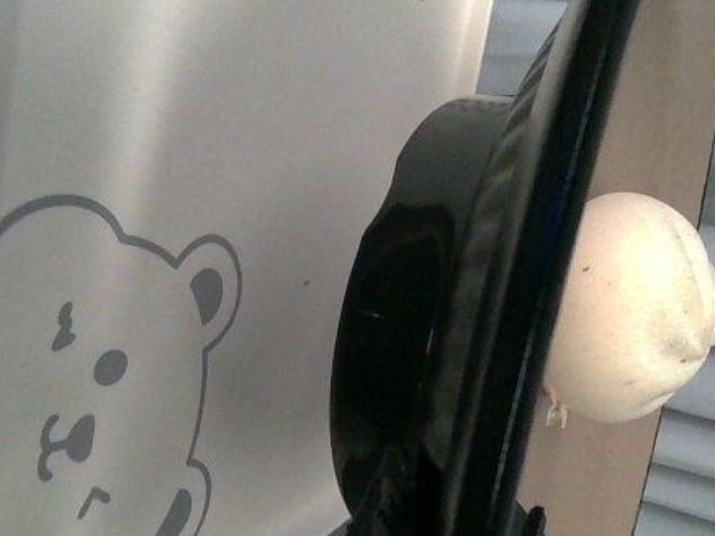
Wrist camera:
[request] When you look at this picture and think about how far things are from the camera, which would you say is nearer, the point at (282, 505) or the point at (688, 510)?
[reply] the point at (282, 505)
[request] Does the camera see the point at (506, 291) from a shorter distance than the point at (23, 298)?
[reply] yes
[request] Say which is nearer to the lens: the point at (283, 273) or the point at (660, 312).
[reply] the point at (660, 312)
